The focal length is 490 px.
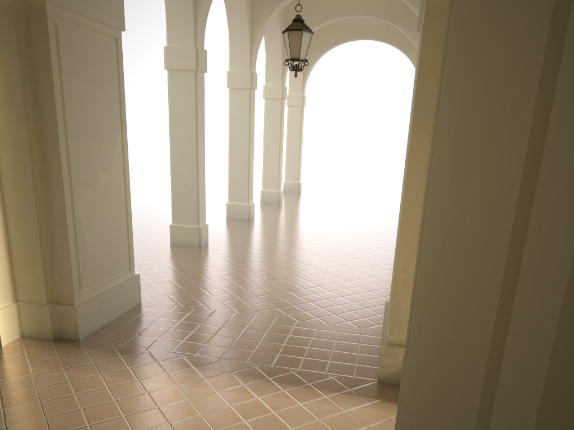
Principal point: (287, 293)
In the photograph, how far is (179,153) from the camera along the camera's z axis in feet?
33.8

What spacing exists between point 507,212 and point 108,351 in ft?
18.6

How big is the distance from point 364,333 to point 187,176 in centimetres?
591

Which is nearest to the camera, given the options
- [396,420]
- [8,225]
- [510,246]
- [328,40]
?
[510,246]

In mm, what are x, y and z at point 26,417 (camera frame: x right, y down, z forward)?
(-2264, 1086, 4269)

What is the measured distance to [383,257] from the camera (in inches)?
414

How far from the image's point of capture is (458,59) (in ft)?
3.26

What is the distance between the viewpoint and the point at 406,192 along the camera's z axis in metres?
4.59

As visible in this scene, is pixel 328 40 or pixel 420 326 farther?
pixel 328 40

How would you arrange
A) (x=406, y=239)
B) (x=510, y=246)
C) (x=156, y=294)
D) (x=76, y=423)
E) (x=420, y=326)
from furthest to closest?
(x=156, y=294) > (x=406, y=239) > (x=76, y=423) > (x=420, y=326) > (x=510, y=246)

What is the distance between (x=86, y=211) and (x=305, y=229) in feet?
26.2

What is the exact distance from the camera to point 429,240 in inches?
48.1

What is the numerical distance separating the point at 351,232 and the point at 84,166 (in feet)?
27.9

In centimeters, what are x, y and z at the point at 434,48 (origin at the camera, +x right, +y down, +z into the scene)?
(126, -209, 420)

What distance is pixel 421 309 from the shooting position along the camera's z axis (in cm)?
125

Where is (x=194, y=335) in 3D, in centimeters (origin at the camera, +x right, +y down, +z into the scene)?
(-115, 52, 614)

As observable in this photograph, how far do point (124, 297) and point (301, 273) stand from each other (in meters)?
3.43

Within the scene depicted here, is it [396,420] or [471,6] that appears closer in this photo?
[471,6]

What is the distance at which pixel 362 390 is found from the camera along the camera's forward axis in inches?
196

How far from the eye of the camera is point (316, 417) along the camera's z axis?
4463 millimetres

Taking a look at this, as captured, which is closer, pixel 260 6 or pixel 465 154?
pixel 465 154

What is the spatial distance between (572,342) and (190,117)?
1061cm

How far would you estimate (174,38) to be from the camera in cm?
964
